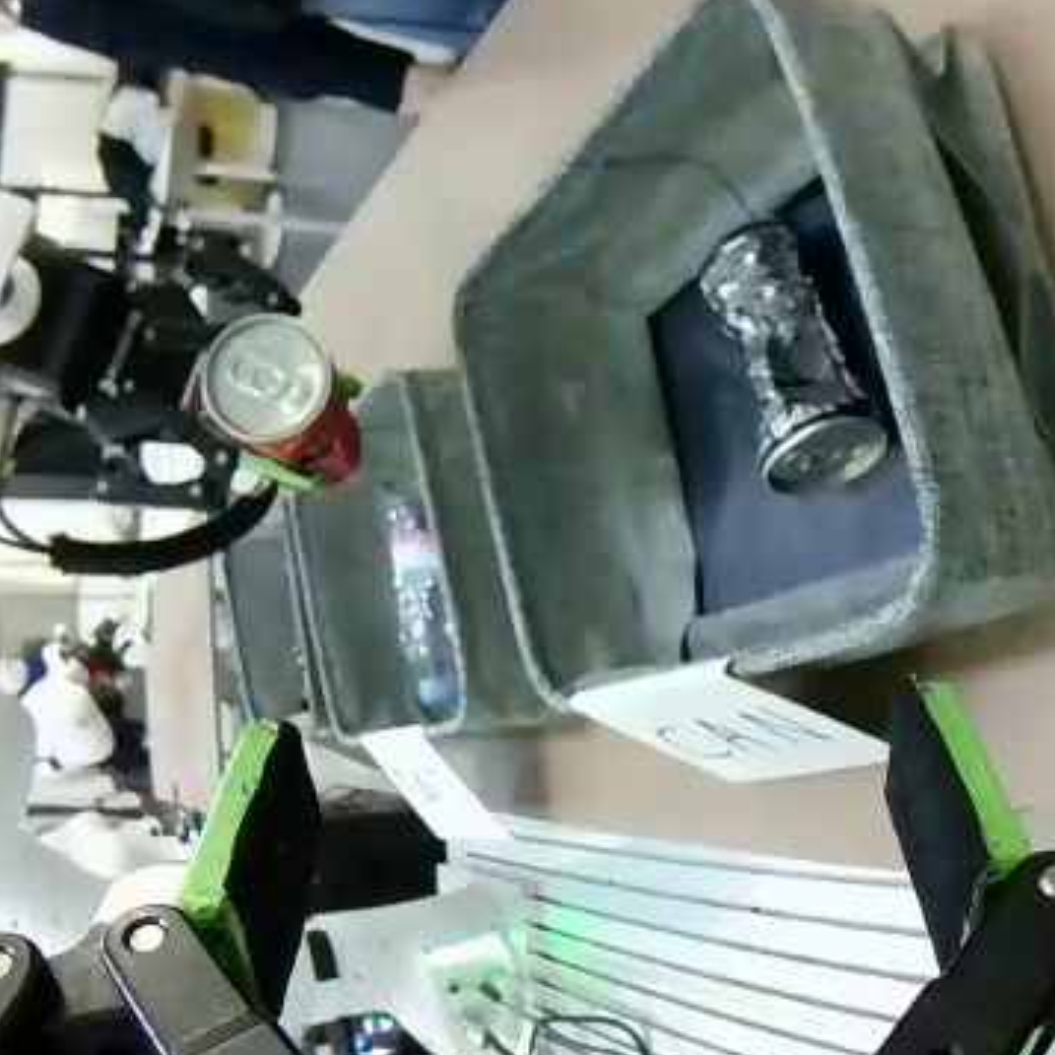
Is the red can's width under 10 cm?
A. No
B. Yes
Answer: B.
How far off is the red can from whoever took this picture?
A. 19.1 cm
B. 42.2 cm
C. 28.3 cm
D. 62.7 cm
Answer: B.
